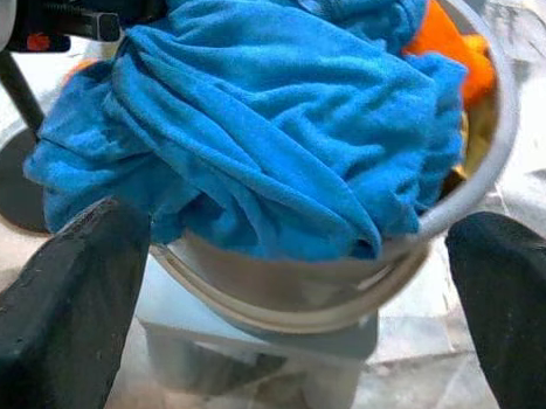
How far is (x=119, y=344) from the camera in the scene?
0.288 feet

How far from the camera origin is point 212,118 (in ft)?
0.790

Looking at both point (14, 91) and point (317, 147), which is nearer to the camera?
point (317, 147)

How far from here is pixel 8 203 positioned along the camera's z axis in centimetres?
92.7

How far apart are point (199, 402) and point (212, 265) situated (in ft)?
1.784

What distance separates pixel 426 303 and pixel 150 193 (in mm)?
722

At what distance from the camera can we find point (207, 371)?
2.603 ft

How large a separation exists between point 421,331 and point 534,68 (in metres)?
0.790

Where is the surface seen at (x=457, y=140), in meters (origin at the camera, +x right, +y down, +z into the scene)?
(0.109, -0.037, 0.280)

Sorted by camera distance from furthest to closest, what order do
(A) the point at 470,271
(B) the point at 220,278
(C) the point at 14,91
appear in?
(C) the point at 14,91 > (B) the point at 220,278 > (A) the point at 470,271

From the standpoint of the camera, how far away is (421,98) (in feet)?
0.834

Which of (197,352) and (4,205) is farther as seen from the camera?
(4,205)

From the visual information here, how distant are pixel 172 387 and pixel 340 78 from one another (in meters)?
0.680

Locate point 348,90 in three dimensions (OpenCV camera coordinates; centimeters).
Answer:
(4.0, -5.9, 24.8)

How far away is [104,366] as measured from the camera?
3.10 inches

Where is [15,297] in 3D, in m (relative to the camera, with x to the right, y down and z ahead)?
(-0.035, 0.013, 0.063)

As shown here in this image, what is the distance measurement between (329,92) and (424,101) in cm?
5.3

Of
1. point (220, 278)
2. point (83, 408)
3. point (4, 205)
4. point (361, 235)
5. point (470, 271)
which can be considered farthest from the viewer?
point (4, 205)

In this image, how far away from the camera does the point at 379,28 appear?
0.278 m

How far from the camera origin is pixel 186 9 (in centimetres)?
26.7

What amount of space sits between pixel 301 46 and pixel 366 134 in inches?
2.37

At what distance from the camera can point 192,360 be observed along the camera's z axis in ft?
2.630

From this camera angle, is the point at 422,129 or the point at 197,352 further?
the point at 197,352
